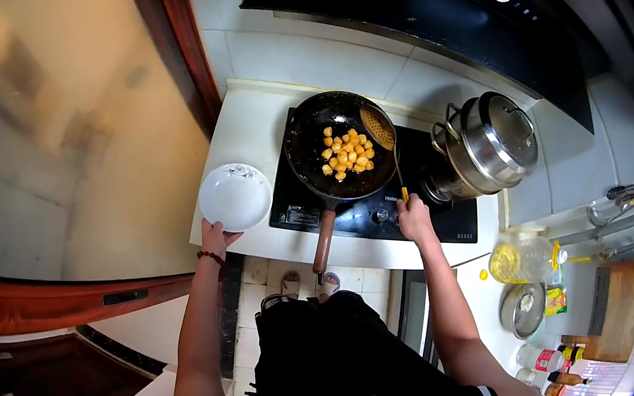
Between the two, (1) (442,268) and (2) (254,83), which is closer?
(1) (442,268)

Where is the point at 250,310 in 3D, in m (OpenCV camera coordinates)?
(-0.405, 0.705, 1.418)

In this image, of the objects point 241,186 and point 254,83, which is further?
point 254,83

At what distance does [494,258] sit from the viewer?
0.79 m

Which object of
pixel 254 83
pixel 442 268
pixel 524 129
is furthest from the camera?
pixel 254 83

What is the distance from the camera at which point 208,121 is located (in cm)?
86.3

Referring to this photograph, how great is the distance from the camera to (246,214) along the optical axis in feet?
2.08

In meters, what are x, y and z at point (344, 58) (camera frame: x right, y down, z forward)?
(0.089, -0.437, 0.707)

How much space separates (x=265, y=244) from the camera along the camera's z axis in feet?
2.46

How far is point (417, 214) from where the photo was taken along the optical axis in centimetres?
48.5

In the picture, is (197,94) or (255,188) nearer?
(255,188)

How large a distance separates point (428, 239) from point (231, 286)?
4.311 ft

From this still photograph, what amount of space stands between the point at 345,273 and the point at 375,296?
0.830 ft

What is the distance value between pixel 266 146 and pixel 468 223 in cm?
109.9

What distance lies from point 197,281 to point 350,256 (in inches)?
18.10

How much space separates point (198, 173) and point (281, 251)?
1.245 ft

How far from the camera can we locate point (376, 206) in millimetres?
817

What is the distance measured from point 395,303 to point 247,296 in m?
0.89

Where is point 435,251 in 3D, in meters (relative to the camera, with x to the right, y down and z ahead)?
(0.227, 0.107, 0.441)

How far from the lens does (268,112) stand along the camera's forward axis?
2.754 ft

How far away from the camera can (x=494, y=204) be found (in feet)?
2.94

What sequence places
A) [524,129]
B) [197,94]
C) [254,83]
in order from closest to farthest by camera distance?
[524,129], [197,94], [254,83]

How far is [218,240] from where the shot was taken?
1.777 ft
